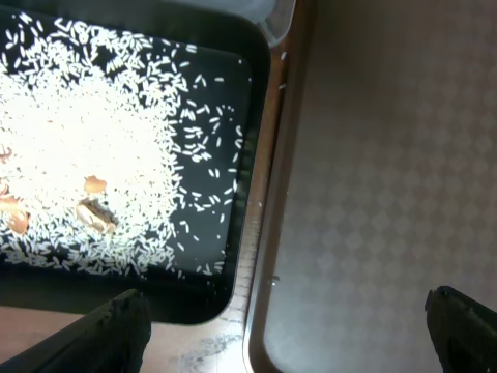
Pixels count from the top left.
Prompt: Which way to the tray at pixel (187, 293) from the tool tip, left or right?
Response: Left.

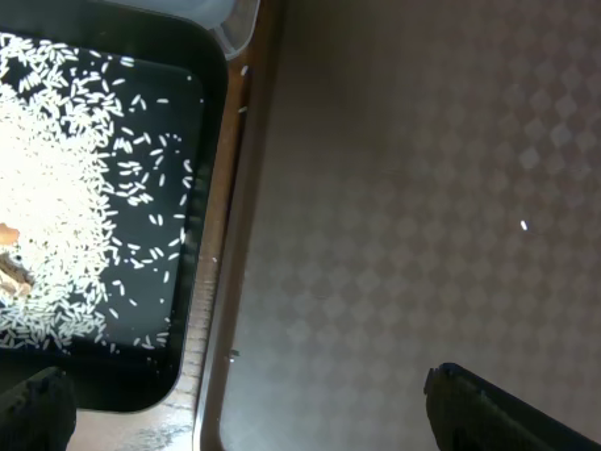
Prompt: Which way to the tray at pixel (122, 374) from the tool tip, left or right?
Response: Left.

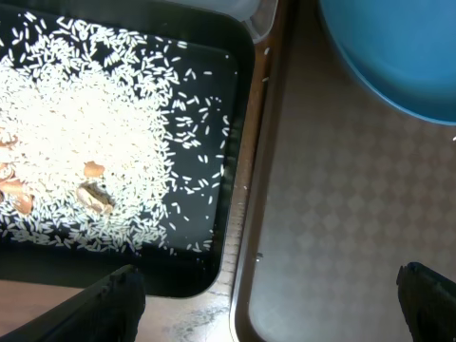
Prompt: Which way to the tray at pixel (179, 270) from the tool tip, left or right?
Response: Left.

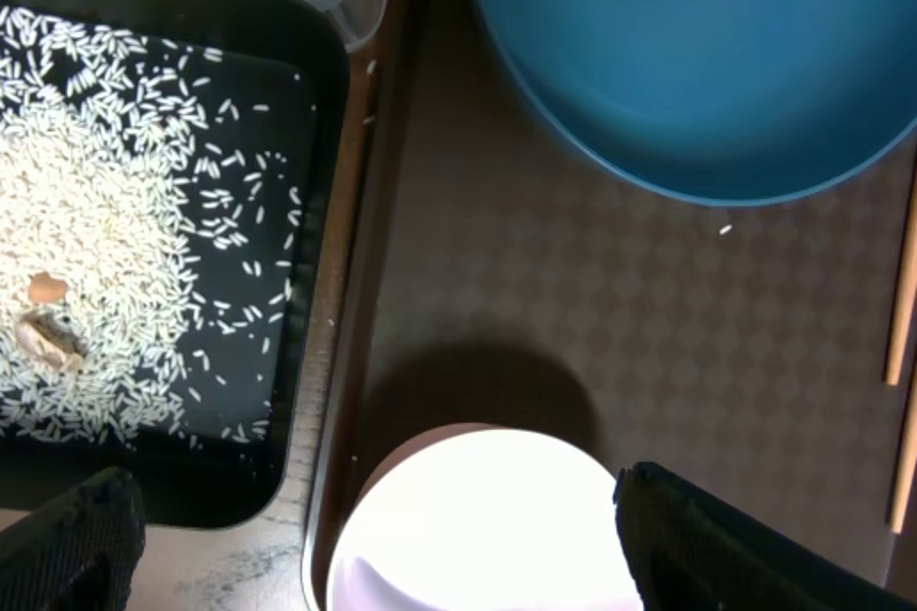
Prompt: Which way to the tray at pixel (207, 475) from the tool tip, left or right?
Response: Left.

